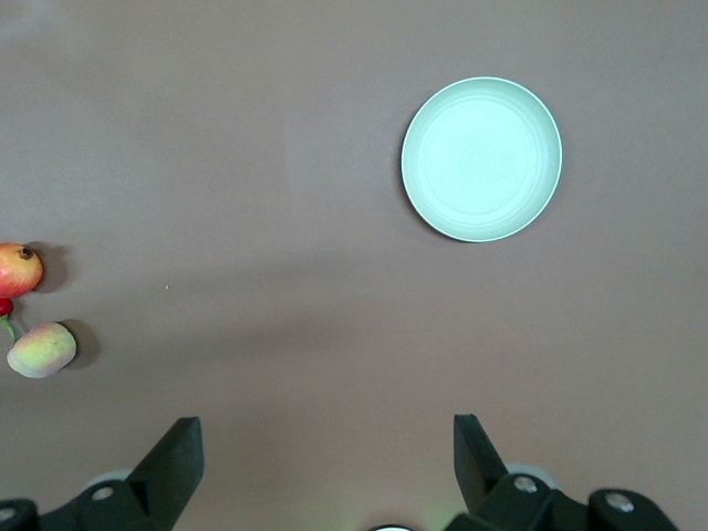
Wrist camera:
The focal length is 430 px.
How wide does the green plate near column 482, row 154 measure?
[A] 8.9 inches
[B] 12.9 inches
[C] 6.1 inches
A
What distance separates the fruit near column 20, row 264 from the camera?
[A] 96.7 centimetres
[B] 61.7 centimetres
B
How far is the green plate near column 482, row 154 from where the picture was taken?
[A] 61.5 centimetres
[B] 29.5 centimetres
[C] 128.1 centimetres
A
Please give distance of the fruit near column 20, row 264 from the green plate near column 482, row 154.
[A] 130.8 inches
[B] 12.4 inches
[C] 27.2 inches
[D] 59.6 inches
C
